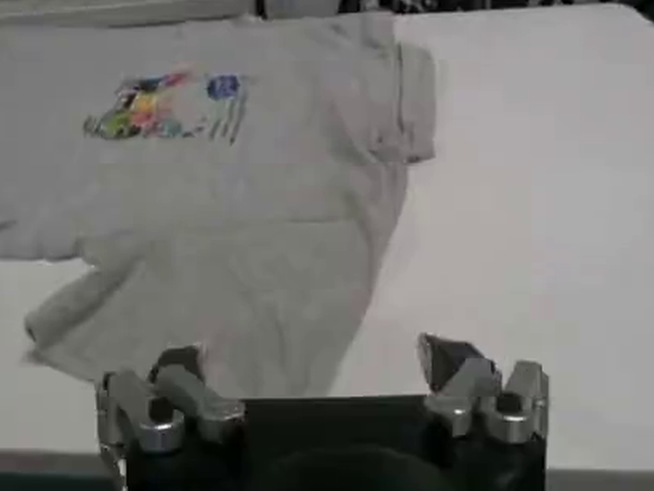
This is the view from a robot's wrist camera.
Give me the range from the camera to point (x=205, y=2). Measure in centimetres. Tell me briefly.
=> It's roughly 100.3 centimetres from the lens.
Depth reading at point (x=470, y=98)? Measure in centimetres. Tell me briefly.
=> The camera is 49.5 centimetres from point (x=470, y=98).
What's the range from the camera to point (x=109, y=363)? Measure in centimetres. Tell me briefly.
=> It's about 28.5 centimetres away.
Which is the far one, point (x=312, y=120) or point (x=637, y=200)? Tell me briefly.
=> Point (x=312, y=120) is the more distant one.
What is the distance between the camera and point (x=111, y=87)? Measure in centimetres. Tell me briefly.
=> Looks like 55.9 centimetres.
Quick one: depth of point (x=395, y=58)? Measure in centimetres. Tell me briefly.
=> The depth is 56.4 centimetres.
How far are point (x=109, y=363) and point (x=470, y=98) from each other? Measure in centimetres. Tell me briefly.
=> It comes to 38.4 centimetres.
